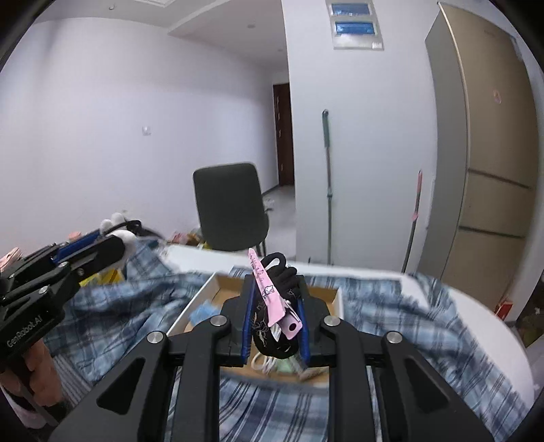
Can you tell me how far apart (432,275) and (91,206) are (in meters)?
2.327

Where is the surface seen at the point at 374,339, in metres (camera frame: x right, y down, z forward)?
(0.042, 0.045, 0.068)

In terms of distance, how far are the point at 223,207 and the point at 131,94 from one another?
1.398 m

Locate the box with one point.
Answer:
(335,299)

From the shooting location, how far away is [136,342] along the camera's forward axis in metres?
0.269

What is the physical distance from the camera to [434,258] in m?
0.911

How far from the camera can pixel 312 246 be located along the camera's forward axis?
154.2 cm

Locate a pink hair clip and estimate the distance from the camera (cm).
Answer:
(270,292), 10.1 cm

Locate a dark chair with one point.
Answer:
(229, 207)

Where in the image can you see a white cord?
(263, 362)

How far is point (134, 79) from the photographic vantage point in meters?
1.182

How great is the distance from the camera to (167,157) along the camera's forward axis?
1807 mm

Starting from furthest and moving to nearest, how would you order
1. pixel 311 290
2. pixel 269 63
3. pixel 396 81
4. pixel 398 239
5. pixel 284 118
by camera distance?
pixel 284 118
pixel 269 63
pixel 398 239
pixel 396 81
pixel 311 290

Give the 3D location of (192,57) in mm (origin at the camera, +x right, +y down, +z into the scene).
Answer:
(-895, -1939, 1686)

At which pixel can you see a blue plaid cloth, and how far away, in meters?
(390, 323), 0.272 meters

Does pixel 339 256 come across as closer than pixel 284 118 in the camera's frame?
Yes

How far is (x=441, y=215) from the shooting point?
2.817ft

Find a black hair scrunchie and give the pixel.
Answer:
(272, 333)

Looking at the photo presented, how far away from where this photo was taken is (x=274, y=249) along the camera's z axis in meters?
2.173

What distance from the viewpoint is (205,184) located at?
40.98 inches

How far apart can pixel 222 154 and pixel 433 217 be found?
96.63 inches

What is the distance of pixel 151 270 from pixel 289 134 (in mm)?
3961

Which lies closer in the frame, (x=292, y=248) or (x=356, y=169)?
(x=356, y=169)
